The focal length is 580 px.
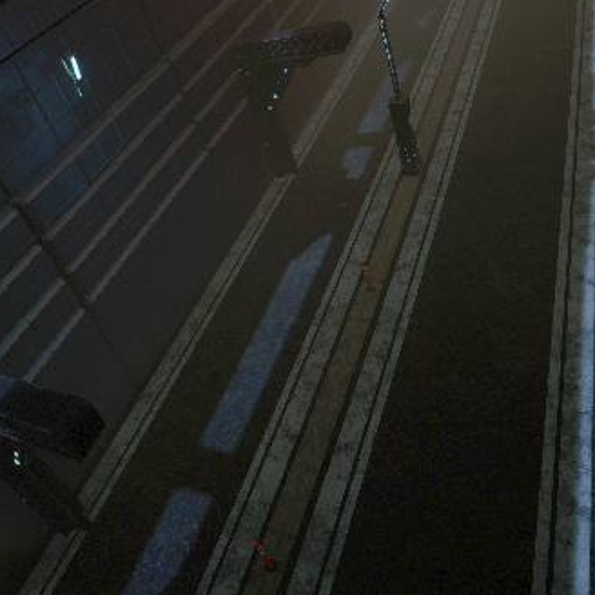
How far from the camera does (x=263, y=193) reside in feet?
62.8

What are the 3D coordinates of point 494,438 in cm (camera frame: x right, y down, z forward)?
(342, 234, 1175)

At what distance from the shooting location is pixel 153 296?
1478cm

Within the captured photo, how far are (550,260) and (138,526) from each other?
1054cm

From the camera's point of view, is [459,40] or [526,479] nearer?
[526,479]

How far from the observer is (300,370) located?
45.4 feet

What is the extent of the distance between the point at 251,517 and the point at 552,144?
41.6 ft

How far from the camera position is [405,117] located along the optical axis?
1614cm

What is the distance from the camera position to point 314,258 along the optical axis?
16.3 m

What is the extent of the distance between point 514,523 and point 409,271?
606cm

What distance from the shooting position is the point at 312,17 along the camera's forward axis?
21.1 m

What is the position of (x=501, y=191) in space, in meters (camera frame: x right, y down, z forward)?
(5.36, -2.99, 16.14)

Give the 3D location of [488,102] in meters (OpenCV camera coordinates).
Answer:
(6.22, -6.53, 19.21)

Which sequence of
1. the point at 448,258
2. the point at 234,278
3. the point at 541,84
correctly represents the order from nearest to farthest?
the point at 448,258, the point at 234,278, the point at 541,84

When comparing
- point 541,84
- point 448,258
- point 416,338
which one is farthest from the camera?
point 541,84

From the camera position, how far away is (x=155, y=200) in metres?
14.1

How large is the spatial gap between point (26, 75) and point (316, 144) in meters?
11.8

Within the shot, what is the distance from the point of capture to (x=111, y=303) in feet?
43.1

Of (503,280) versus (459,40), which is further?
(459,40)

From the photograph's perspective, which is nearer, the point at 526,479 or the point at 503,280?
the point at 526,479

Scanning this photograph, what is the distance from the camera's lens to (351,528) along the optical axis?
11283 mm

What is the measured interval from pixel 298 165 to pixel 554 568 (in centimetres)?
1326

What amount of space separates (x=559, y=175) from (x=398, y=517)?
9.89 m
